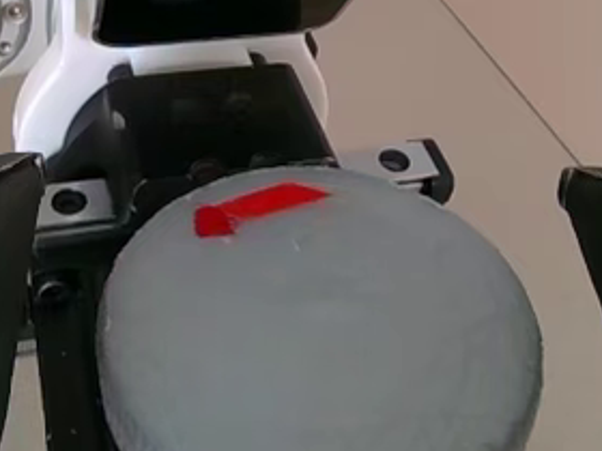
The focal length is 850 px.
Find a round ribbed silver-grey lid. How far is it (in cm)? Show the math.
Pixel: (314, 361)
Edge pixels: (103, 289), (525, 443)
Size in pixels = sqrt((525 - 103)**2 + (443 - 289)**2) = 449 px
Real size ~ 4.7 cm
Depth = focal length * real size / size in pixels = 850 * 4.7 / 449 = 8.9 cm
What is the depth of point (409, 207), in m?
0.107
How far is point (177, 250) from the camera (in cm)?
10.1
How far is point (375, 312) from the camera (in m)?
0.091
